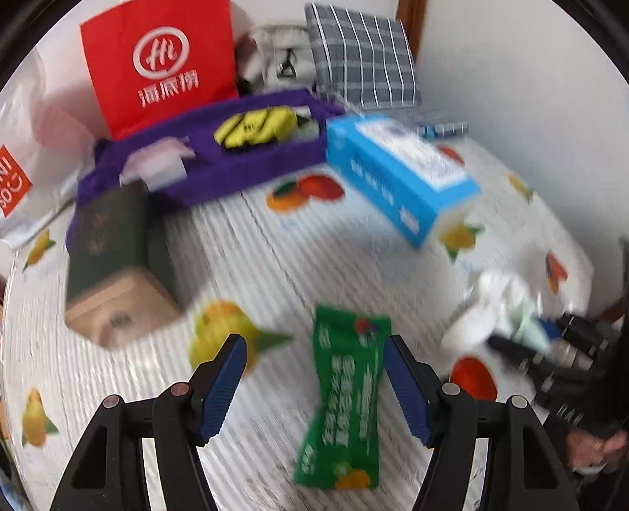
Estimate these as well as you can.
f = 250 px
So how far away from us is the green snack packet near (345, 404) in this picture? Give it in cm. Roughly is fine. -> 14 cm
So how far away from us is the dark green box near (113, 251) in this picture? Give it in cm. Roughly is fine. -> 13 cm
So how far away from us is the pale packet near (154, 164) in this picture? Give it in cm. Roughly is fine. -> 23 cm
So how far away from us is the blue tissue pack near (397, 173) in this picture? Give it in cm. Roughly is fine. -> 20 cm
So how far away from us is the grey bag near (277, 61) in this picture? Give it in cm. Roughly is fine. -> 35 cm
So how far away from us is the yellow pouch near (255, 125) in this picture? Give it in cm. Roughly is fine. -> 28 cm
What distance separates the spot at pixel (235, 328) from the camera? Give it in cm. Roughly is fine. -> 17 cm
The spot at pixel (329, 268) and the spot at pixel (253, 404): which of them is farther from the lens? -> the spot at pixel (329, 268)
